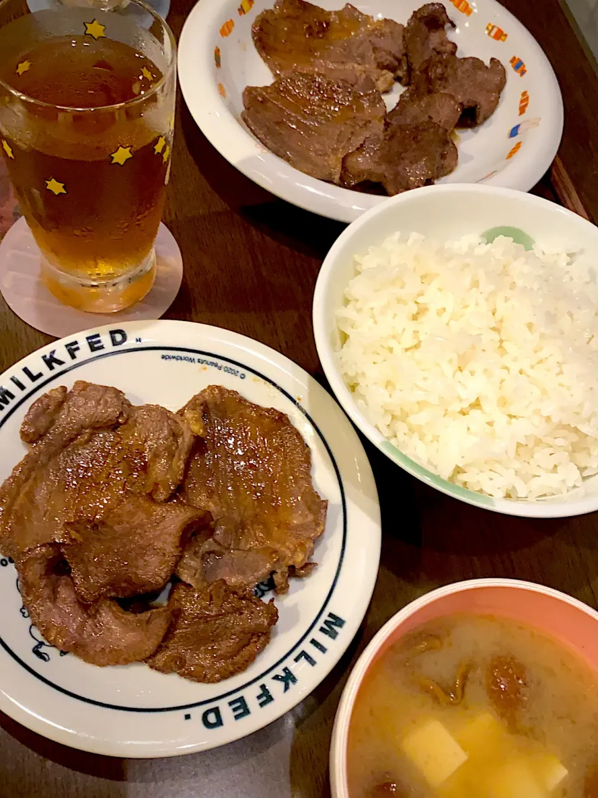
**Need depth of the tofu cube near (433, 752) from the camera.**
About 38cm.

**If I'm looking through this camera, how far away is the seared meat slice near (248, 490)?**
The camera is 44cm from the seared meat slice near (248, 490).

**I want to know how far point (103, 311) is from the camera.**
Roughly 49cm.

